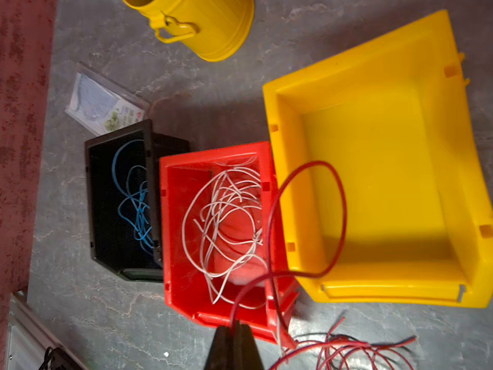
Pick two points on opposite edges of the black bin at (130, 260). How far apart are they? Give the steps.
True size ≈ 19.1 cm
Edge pixels: (112, 271), (142, 121)
Size in pixels = √((142 − 112)² + (271 − 121)²) = 153 px
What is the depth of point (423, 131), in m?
0.219
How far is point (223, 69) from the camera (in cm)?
32.1
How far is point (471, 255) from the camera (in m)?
0.161
